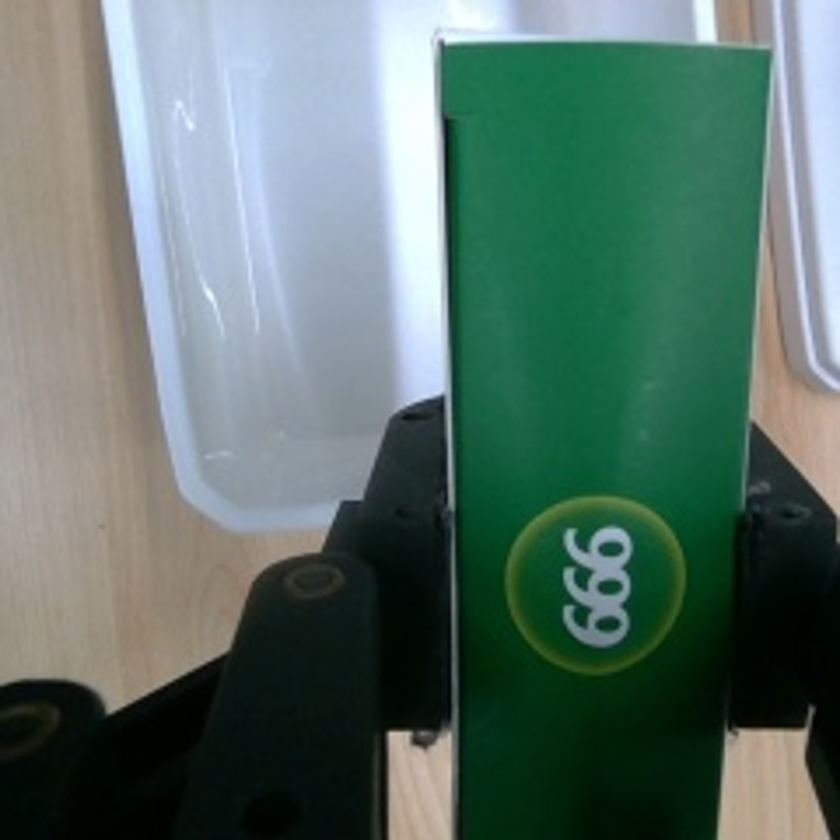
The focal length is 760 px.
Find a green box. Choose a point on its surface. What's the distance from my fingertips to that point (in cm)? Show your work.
Where the fingertips would meet: at (562, 463), depth ≈ 11.2 cm
Green box: at (603, 134), depth ≈ 7.1 cm
Forward = object depth − fingertip depth = 7.1 − 11.2 = -4.1 cm
Right of the fingertips ≈ 0.1 cm
Down from the fingertips ≈ -3.3 cm
Distance = √(forward² + right² + down²) = √((-4.1)² + 0.1² + (-3.3)²) = 5.3 cm
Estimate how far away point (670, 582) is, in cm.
8.0
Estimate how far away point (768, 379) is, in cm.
39.1
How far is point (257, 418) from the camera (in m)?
0.34
